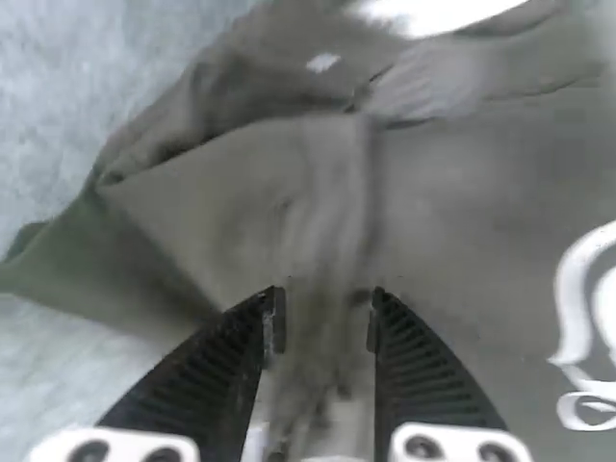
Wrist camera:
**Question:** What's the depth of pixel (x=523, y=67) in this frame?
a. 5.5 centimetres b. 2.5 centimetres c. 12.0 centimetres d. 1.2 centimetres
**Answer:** c.

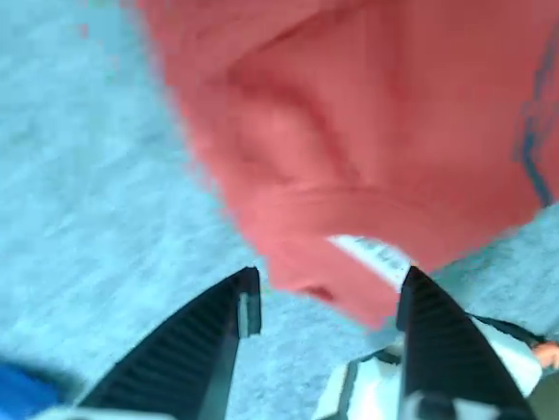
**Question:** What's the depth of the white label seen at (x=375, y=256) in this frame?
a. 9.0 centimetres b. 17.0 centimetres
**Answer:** b.

